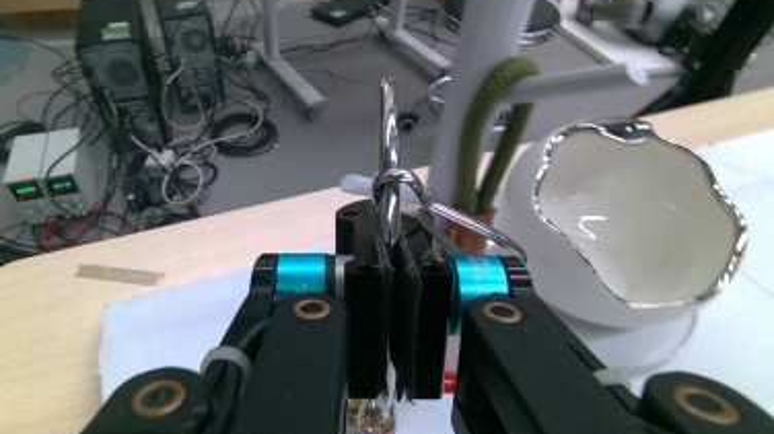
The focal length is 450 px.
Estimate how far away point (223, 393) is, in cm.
6.0
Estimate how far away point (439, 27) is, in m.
2.15
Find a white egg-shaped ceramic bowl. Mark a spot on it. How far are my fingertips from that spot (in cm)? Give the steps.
Where the fingertips would meet: pixel (375, 247), depth ≈ 11.4 cm
White egg-shaped ceramic bowl: pixel (620, 217), depth ≈ 32.0 cm
Forward = object depth − fingertip depth = 32.0 − 11.4 = 20.6 cm
Right of the fingertips ≈ 19.4 cm
Down from the fingertips ≈ -0.8 cm
Distance = √(forward² + right² + down²) = √(20.6² + 19.4² + (-0.8)²) = 28.3 cm
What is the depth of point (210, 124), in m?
1.50
